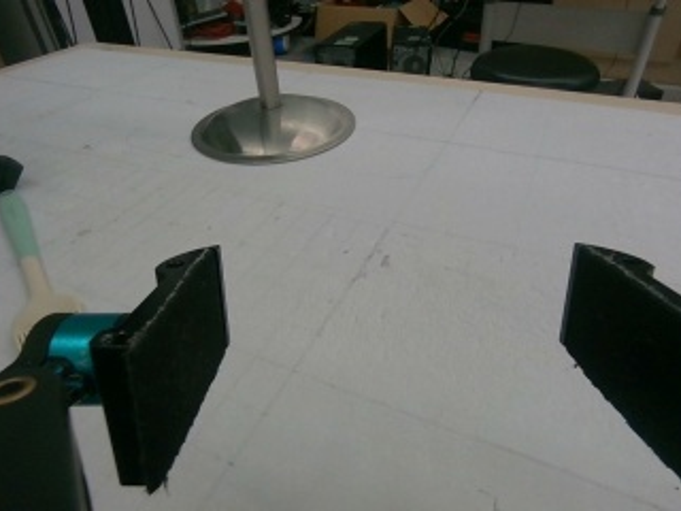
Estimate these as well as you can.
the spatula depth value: 311 mm
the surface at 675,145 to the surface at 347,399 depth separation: 164 mm
